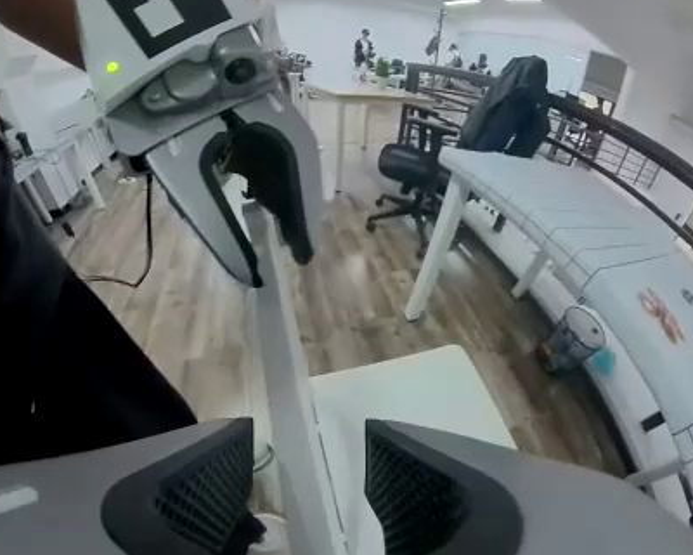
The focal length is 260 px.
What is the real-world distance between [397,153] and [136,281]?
1667mm

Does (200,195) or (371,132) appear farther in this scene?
(371,132)

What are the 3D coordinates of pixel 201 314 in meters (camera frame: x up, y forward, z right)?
(-0.169, 1.072, -0.656)

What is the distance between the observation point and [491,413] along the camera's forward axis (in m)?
0.513

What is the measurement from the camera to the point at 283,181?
0.519 ft

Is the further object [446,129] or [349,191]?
[349,191]

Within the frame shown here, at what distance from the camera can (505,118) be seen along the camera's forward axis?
1.031 m

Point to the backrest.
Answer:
[291,411]

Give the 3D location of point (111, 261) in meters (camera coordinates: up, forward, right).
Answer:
(0.117, 1.242, -1.442)

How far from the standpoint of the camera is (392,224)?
175.7cm

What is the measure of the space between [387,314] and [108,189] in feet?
9.220

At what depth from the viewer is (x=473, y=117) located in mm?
1228

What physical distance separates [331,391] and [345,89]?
6.506ft

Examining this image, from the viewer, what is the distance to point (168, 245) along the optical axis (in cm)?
138.8

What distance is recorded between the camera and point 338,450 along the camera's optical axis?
0.454 metres

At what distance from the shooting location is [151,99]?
0.094 metres

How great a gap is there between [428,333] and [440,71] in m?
2.021

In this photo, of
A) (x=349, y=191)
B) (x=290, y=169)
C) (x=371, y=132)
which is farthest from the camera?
(x=371, y=132)
